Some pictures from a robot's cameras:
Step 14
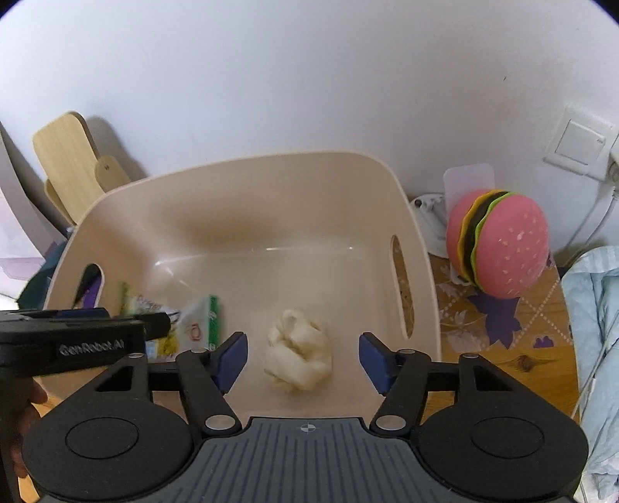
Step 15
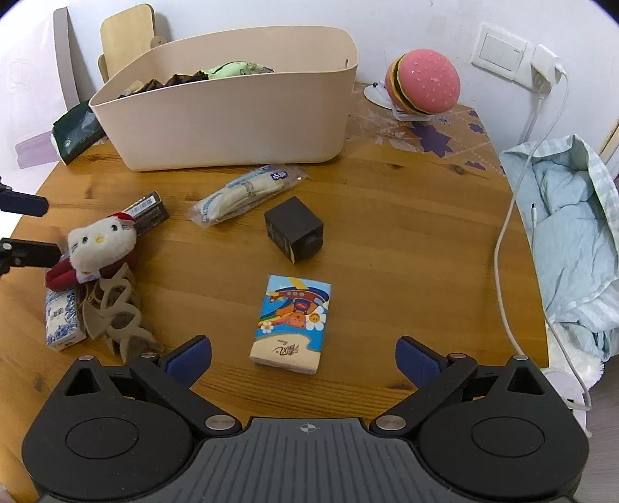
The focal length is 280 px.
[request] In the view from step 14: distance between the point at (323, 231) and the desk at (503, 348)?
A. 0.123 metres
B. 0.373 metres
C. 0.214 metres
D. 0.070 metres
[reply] C. 0.214 metres
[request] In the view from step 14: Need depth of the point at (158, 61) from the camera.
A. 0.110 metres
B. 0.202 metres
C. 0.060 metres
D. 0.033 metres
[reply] B. 0.202 metres
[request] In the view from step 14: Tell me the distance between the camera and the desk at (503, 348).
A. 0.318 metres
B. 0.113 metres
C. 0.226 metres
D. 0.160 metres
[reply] C. 0.226 metres
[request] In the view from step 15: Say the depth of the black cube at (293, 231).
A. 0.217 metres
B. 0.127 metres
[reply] A. 0.217 metres
